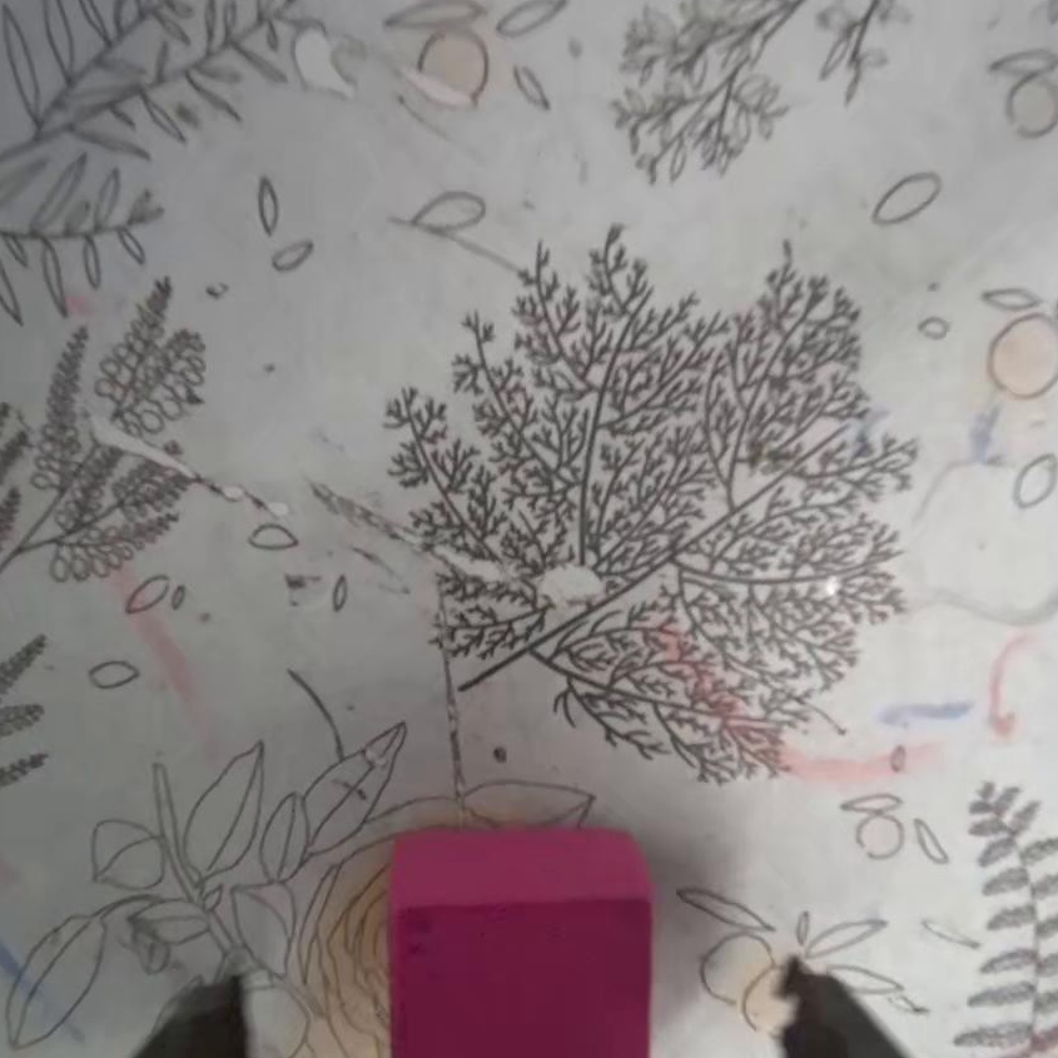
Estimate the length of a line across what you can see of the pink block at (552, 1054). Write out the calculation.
Physical span ~ 2.6 cm
Edge pixels: (391, 1054), (649, 1054)
Apparent span = 649 - 391 = 258 px
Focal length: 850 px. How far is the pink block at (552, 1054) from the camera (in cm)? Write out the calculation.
Distance from the camera = focal length * physical span / apparent span = 850 * 2.6 / 258 = 8.6 cm
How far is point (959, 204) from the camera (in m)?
0.093
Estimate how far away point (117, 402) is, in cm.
9.3
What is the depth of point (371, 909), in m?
0.105
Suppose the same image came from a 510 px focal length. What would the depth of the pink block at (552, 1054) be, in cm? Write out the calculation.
Distance from the camera = focal length * physical span / apparent span = 510 * 2.6 / 258 = 5.1 cm
